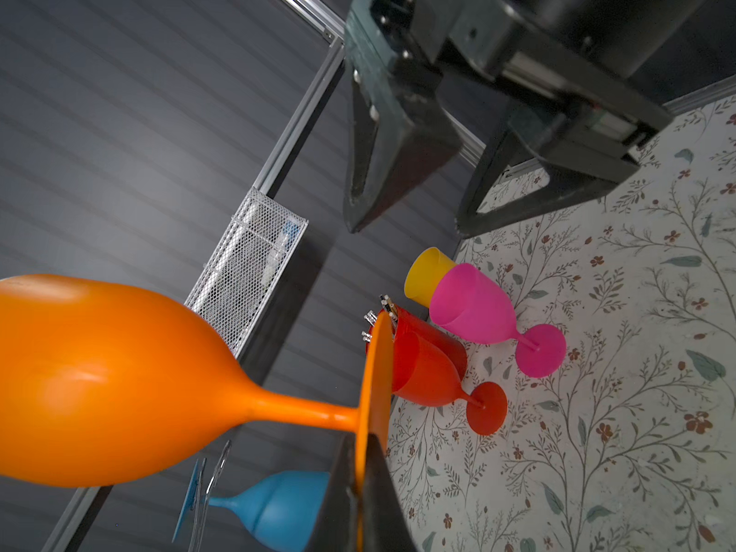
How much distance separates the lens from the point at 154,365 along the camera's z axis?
10.4 centimetres

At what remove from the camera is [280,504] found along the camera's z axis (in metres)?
0.362

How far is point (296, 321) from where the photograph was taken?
64.9 centimetres

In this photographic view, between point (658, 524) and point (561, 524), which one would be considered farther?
point (561, 524)

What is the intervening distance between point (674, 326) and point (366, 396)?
1.307ft

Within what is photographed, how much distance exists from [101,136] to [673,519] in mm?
870

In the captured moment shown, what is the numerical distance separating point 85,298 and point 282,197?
1.844 ft

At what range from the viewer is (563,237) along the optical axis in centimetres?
50.4

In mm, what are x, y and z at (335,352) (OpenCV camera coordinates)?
(-73, 157, 680)

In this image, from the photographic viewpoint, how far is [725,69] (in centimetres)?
44.2

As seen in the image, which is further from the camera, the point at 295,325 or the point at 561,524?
the point at 295,325

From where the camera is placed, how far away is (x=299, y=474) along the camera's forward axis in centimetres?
39.9

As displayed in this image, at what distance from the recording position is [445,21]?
0.092 meters

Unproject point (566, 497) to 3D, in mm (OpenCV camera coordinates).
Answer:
(213, 223, 339)

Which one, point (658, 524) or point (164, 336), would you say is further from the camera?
point (658, 524)

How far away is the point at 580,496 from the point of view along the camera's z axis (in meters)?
0.330

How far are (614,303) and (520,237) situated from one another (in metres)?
0.223
